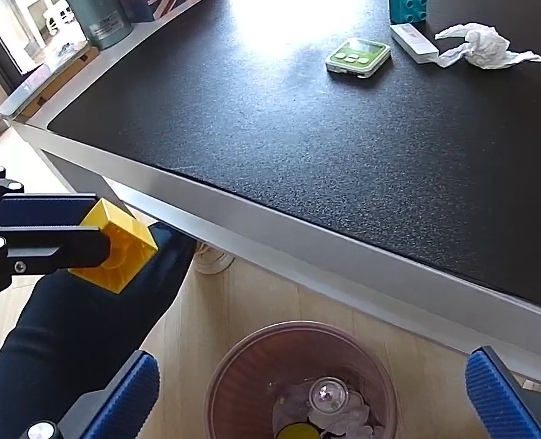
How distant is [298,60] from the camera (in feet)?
0.964

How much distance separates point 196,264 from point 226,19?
0.490 m

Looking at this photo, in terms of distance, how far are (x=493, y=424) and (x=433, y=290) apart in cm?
9.9

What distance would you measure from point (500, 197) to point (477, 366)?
11.6 cm

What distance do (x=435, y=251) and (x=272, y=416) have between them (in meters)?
0.476

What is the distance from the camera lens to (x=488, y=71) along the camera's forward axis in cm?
24.0

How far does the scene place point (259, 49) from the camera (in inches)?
12.62

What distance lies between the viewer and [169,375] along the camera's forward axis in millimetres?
633

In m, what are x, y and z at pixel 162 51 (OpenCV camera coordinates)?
(-0.121, -0.184, 0.373)

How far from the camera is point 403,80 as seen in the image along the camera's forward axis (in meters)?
0.250

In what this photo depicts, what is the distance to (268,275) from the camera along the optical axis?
2.330 feet

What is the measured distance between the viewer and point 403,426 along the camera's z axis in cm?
49.1

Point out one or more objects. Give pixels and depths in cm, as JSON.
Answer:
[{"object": "green timer", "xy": [358, 57], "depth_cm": 26.5}, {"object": "pink bin", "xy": [304, 412], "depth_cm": 52.6}, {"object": "white test cassette", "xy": [414, 41], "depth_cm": 26.5}, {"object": "desk", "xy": [433, 171], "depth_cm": 19.6}, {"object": "crumpled tissue", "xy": [487, 46], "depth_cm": 22.5}, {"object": "teal block", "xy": [409, 3], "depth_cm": 28.3}]

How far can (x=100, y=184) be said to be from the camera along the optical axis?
554 mm

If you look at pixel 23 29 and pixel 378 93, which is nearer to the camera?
pixel 378 93

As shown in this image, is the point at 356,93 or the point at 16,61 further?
the point at 16,61

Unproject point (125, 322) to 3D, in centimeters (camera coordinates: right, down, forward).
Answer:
(-16.3, 11.0, 38.7)

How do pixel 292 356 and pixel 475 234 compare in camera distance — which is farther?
pixel 292 356
